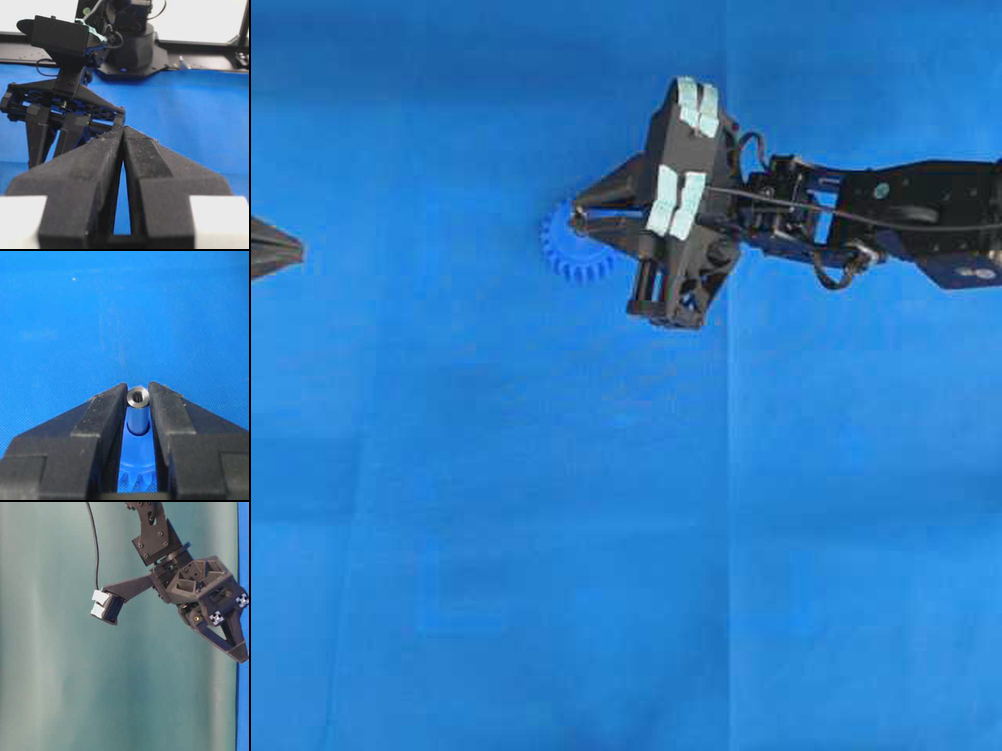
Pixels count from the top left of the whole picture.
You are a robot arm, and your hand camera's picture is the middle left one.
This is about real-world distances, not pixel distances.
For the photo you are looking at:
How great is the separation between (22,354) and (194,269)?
0.170 meters

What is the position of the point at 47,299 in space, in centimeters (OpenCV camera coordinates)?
(-6.3, -6.2, 28.6)

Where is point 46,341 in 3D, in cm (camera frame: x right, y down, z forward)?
(-6.1, -2.6, 26.8)

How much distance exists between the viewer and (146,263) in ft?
1.016

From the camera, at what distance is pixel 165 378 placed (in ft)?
0.849

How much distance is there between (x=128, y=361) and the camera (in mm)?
263

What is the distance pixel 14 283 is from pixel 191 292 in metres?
0.151

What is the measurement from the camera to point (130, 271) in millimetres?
305

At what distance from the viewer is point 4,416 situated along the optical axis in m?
0.240

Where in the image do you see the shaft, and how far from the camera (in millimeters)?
(137, 397), 162 millimeters

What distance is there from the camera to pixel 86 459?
74mm

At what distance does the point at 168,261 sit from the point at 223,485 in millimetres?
277

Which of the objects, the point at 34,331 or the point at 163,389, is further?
the point at 34,331

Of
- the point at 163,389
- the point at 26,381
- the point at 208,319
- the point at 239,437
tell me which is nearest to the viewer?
the point at 239,437

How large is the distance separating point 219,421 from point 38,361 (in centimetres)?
19.0

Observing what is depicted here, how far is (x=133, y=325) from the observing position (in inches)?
10.97

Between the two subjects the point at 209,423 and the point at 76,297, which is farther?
the point at 76,297

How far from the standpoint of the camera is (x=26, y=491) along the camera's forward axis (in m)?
0.067
